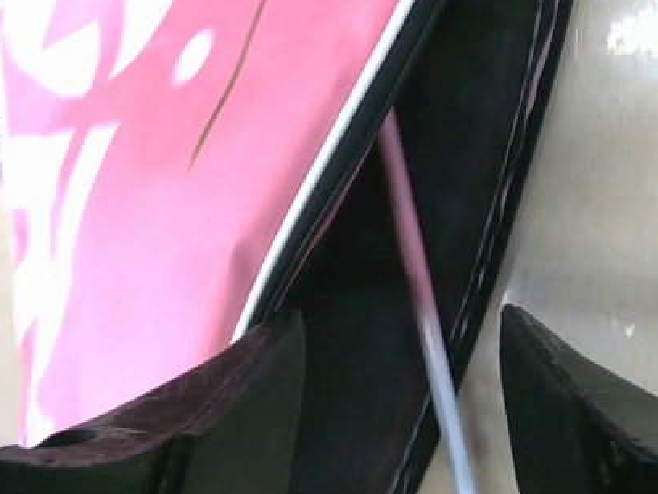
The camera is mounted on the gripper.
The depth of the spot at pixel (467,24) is 7.7 in.
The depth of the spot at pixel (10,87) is 9.3 in.
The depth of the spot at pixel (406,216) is 8.4 in.
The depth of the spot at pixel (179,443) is 2.9 in.
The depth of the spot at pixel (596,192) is 7.4 in.
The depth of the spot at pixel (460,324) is 8.6 in.
